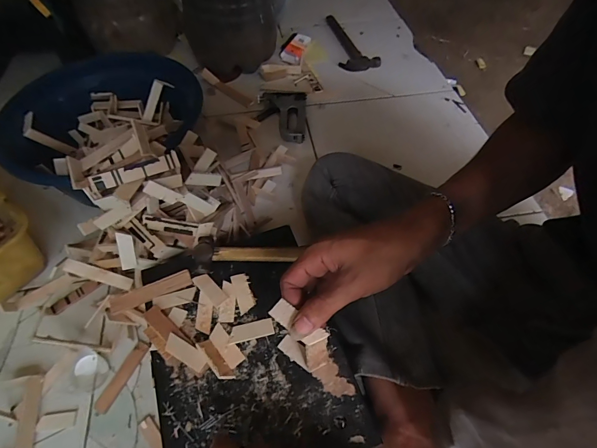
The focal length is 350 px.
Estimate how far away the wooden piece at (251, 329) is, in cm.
39.7
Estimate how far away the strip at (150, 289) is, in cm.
42.6
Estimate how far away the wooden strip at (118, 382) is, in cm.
49.5
